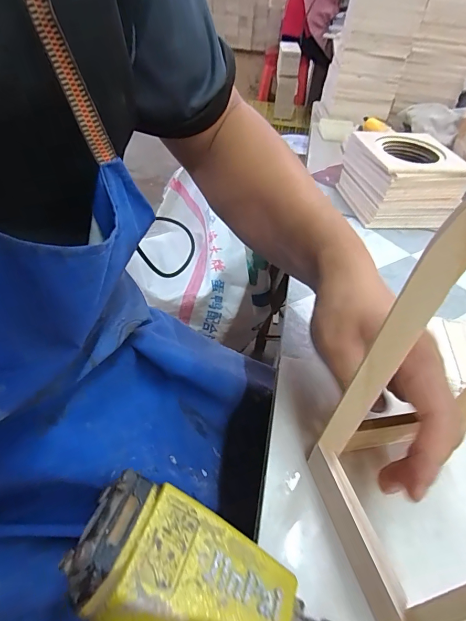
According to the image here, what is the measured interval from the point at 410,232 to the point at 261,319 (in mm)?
521

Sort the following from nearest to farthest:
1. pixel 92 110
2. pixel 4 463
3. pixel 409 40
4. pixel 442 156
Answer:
pixel 92 110 < pixel 4 463 < pixel 442 156 < pixel 409 40

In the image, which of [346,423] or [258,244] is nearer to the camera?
[346,423]

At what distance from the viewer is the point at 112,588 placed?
127 mm

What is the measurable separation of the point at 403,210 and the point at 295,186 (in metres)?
0.26

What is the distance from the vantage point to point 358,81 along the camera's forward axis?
82.7 cm

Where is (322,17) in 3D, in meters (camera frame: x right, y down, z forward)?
(0.515, -1.674, 2.409)

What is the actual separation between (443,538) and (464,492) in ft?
0.15

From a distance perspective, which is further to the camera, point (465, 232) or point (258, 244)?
point (258, 244)

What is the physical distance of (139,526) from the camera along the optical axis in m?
0.14

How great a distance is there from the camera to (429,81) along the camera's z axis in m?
0.80

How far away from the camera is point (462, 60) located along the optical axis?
0.78 m

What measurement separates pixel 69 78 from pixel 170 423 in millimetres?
304

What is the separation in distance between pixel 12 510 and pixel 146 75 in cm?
34.9

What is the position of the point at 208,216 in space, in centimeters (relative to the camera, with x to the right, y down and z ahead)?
(-6.4, -22.8, 97.8)

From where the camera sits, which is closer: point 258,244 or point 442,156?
point 258,244

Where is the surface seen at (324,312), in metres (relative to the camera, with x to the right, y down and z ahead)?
(0.062, 0.003, 0.259)

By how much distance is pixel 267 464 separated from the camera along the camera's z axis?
0.26m

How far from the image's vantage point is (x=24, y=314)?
21.6cm

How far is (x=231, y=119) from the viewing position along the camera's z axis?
384mm

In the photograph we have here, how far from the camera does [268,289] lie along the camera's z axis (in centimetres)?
103.8

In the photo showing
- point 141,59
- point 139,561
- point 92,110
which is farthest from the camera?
point 141,59
